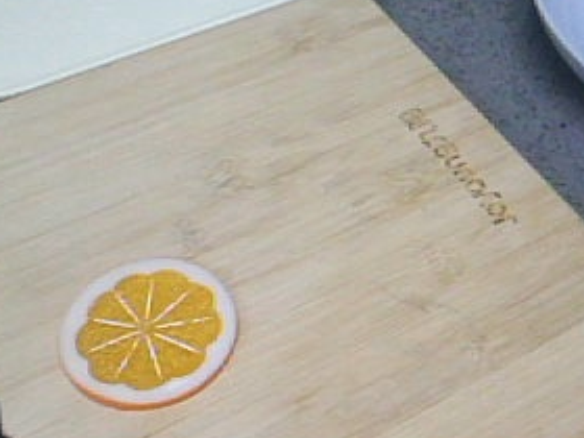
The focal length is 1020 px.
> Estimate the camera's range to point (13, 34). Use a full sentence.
Measured from the camera, point (13, 34) is 46.9 cm away.
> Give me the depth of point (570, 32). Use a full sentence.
Seen from the camera, point (570, 32) lies at a depth of 44.7 cm.
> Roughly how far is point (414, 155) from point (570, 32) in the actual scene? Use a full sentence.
The direct distance between point (414, 155) and point (570, 32) works out to 10.9 cm.
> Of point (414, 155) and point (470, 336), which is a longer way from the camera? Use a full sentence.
When point (414, 155) and point (470, 336) are compared by camera distance, the farther is point (414, 155).
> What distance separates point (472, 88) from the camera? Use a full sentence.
The picture puts point (472, 88) at a depth of 44.2 cm.
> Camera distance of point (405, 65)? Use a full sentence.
Seen from the camera, point (405, 65) lies at a depth of 42.9 cm.
